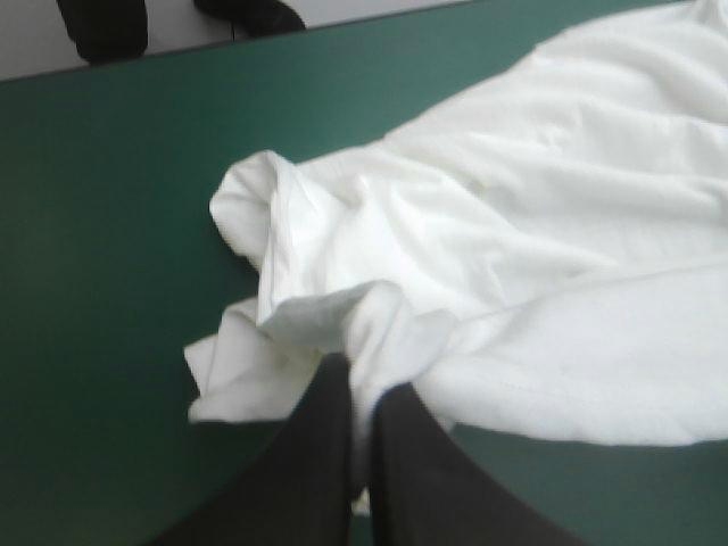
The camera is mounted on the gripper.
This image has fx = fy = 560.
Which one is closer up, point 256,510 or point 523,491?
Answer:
point 256,510
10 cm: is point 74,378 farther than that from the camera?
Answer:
yes
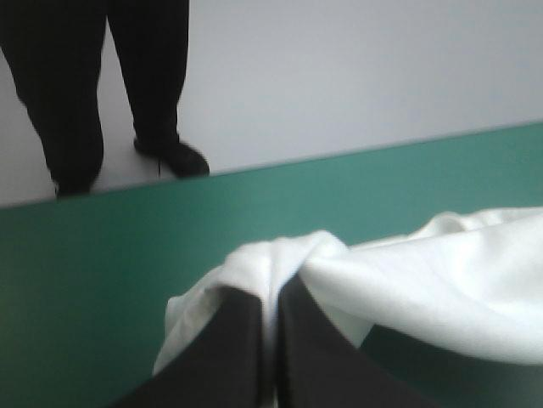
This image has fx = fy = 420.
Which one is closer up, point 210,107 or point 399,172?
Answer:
point 399,172
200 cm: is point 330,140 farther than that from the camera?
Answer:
no
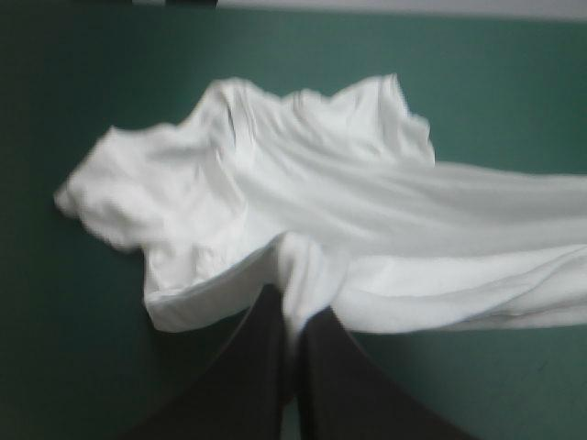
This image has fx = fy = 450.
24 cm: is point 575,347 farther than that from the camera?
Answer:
yes
